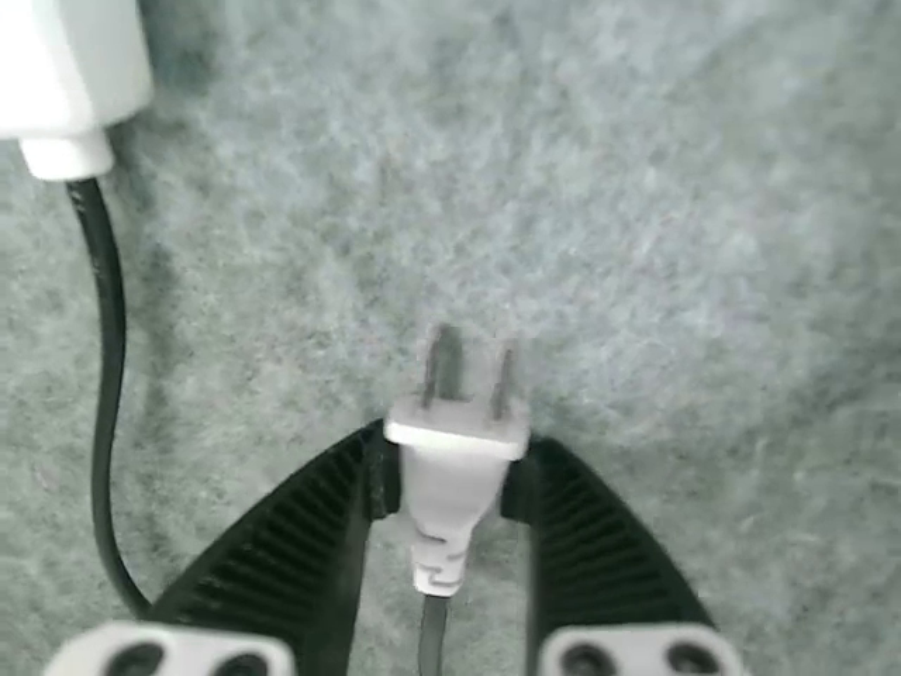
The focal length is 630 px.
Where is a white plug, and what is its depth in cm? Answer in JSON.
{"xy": [458, 444], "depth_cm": 11.2}
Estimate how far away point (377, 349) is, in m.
0.114
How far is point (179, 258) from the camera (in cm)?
10.9
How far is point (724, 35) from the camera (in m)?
0.083
